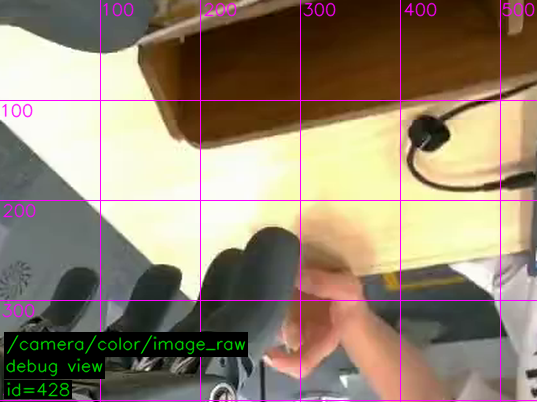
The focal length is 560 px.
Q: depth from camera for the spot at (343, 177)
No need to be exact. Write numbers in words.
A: Forty-six centimetres
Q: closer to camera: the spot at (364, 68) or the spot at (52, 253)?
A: The spot at (364, 68)
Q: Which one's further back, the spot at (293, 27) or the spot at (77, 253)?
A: The spot at (77, 253)
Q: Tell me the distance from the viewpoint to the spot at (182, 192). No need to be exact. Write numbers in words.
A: Forty-seven centimetres
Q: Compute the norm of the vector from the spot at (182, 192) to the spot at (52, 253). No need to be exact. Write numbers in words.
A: Eighty-one centimetres
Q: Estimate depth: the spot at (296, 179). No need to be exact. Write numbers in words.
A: Forty-six centimetres
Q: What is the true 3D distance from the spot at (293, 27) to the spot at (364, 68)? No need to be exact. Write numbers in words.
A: Three centimetres
